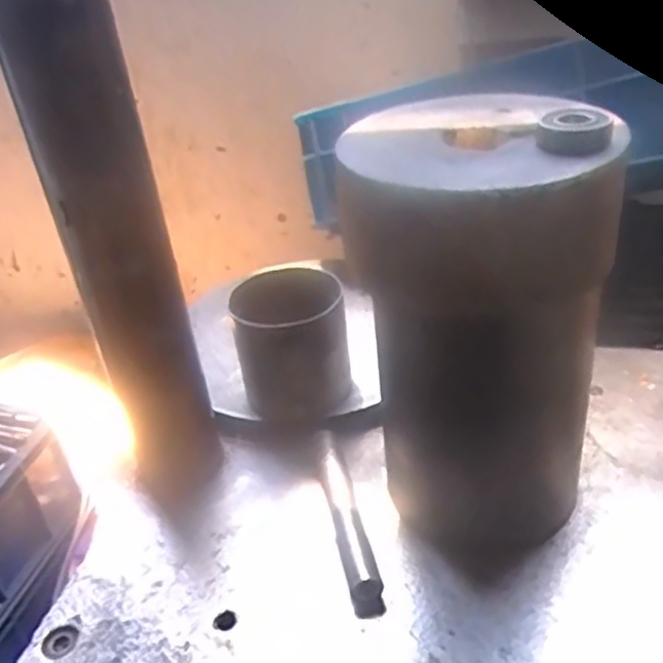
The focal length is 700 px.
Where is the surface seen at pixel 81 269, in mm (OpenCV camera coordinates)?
(-156, -39, 439)

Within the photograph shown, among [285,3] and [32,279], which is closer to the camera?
[285,3]

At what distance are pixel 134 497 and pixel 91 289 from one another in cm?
16.2

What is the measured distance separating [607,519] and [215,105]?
825 millimetres

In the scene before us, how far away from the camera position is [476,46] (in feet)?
2.16

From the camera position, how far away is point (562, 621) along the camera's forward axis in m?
0.40

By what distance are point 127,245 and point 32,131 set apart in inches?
3.22

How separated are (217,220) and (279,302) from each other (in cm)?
54.6

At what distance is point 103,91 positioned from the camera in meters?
0.38

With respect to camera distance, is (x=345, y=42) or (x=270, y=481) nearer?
(x=270, y=481)

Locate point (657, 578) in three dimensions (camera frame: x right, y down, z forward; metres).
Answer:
(0.195, 0.148, 0.420)

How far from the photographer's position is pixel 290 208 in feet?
3.49

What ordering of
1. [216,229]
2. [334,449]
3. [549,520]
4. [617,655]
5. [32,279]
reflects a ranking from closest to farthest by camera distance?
[617,655]
[549,520]
[334,449]
[216,229]
[32,279]

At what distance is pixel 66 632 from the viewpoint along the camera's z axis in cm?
43.0

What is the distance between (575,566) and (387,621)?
12.1 centimetres

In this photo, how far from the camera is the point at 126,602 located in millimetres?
442

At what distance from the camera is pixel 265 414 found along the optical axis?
55.2cm

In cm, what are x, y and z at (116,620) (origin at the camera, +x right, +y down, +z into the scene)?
(-13.2, 17.8, 43.1)

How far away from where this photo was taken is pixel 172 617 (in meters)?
0.43

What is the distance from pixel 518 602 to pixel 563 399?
124 millimetres

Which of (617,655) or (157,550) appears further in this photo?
(157,550)

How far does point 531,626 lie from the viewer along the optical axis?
40.0 cm

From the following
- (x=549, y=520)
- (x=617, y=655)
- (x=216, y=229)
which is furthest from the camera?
(x=216, y=229)
